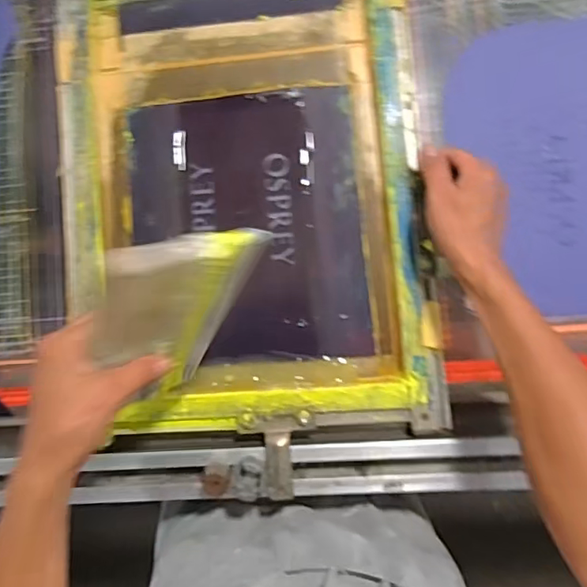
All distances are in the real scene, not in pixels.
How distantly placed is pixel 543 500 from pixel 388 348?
21.2 centimetres

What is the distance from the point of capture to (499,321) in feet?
1.51

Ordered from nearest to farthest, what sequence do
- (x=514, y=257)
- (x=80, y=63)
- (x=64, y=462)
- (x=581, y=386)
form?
(x=64, y=462), (x=581, y=386), (x=80, y=63), (x=514, y=257)

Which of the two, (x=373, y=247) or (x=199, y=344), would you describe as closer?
(x=199, y=344)

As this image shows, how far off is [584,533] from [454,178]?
29.8 centimetres

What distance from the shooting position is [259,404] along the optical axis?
1.876 feet

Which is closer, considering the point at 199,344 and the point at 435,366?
the point at 199,344

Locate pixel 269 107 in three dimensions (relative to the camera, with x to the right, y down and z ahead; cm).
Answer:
(-2.7, -21.1, 58.8)

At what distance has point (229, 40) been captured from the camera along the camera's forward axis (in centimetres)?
58.3

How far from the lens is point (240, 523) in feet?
1.95

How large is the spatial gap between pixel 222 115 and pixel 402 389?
354 millimetres

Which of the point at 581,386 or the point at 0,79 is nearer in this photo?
the point at 581,386

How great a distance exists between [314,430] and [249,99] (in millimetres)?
367

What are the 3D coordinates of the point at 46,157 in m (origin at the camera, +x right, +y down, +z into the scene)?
(-0.288, -0.158, 0.585)

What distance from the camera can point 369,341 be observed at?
59.8 cm

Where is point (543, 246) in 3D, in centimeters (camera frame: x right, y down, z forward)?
(27.2, -5.4, 61.2)

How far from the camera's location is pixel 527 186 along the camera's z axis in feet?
1.99

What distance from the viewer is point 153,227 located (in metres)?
0.59

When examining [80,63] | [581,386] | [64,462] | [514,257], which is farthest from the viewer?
[514,257]

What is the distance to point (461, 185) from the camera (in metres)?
0.50

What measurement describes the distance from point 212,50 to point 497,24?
317 millimetres

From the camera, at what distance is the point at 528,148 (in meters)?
0.59

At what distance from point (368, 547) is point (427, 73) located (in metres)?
0.50
